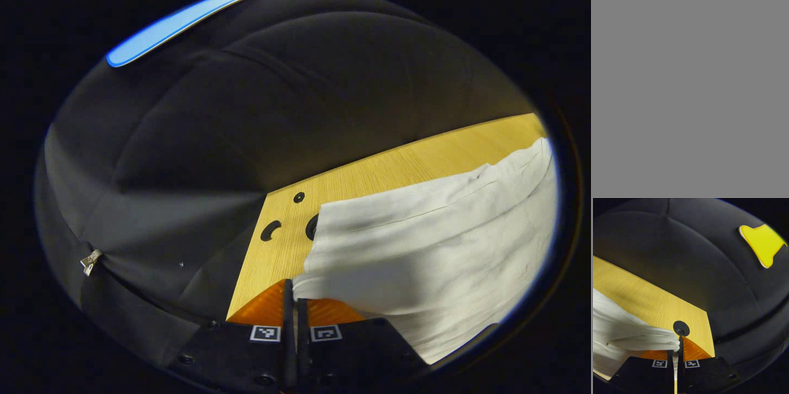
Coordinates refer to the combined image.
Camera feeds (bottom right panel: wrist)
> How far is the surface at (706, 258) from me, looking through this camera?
199 mm.
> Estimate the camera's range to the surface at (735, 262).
200 mm.
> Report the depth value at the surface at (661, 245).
168 mm.
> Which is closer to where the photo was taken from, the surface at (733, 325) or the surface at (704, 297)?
The surface at (704, 297).
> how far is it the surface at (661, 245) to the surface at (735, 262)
198 mm.
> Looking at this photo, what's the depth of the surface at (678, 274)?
244 mm.
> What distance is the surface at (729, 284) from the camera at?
265 mm.
